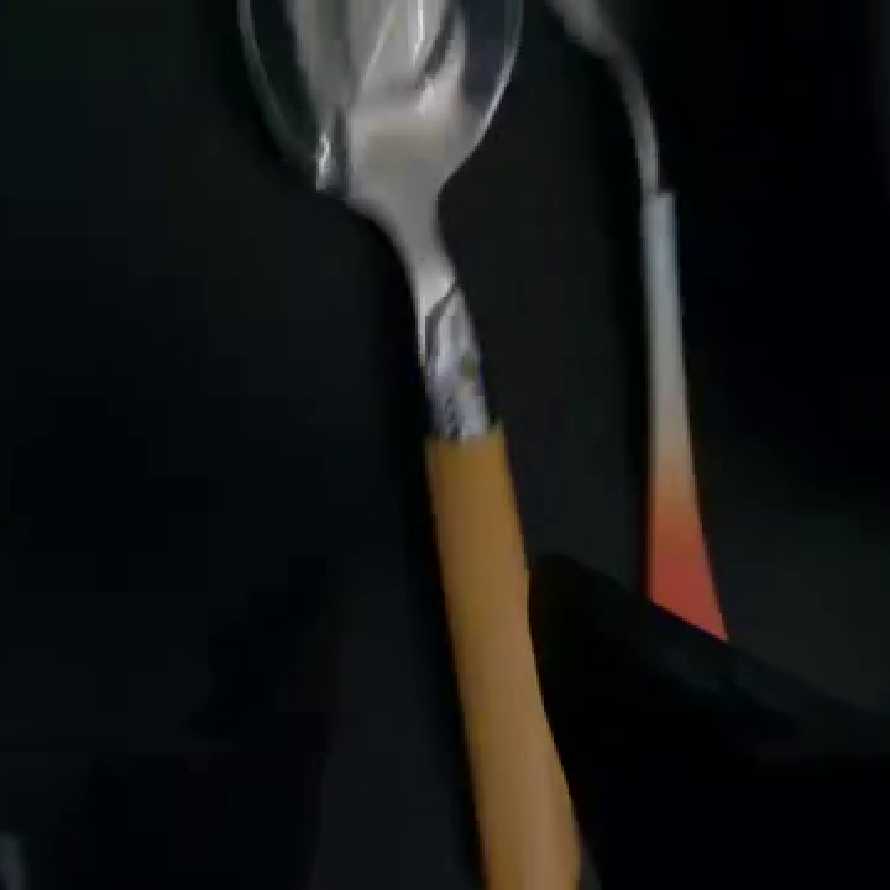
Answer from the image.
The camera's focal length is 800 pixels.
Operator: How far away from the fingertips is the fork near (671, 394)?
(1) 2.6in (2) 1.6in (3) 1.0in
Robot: 1
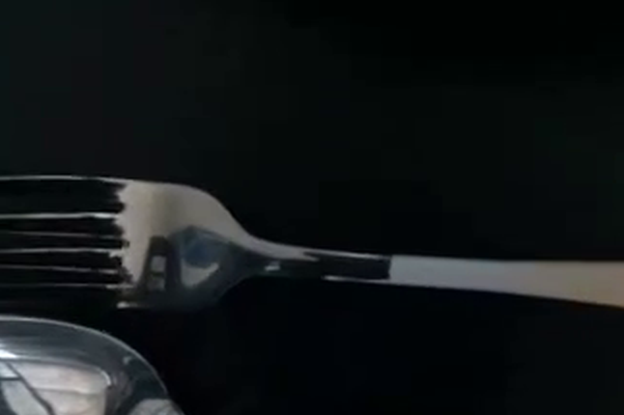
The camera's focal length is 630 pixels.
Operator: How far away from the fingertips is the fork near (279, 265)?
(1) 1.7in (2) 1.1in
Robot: 2
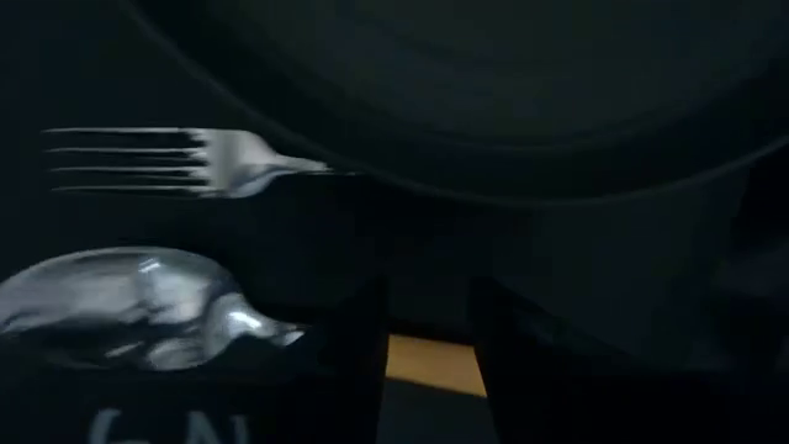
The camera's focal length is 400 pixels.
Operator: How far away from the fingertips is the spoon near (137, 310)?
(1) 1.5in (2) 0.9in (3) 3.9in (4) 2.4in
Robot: 3
